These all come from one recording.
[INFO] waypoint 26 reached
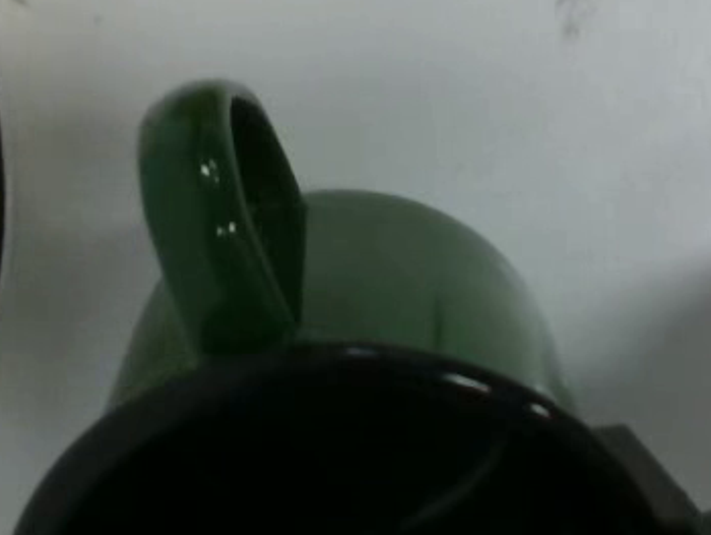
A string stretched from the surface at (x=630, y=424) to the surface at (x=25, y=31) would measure 0.15 m.
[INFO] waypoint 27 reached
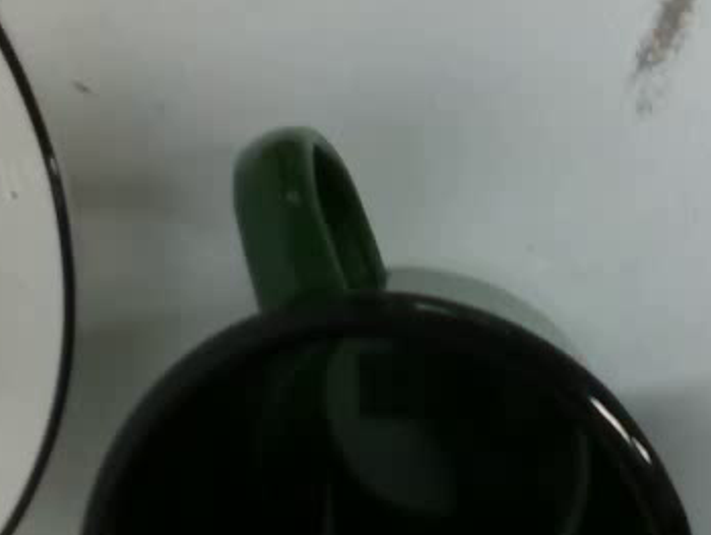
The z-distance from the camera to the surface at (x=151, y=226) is 0.25 m.
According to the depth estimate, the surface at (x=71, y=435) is 0.26 m from the camera.
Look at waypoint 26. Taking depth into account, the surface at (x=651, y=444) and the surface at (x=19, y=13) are 0.16 m apart.
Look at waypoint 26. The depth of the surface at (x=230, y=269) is 0.14 m.
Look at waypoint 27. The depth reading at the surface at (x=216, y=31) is 0.24 m.
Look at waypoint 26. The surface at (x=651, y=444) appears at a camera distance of 0.25 m.
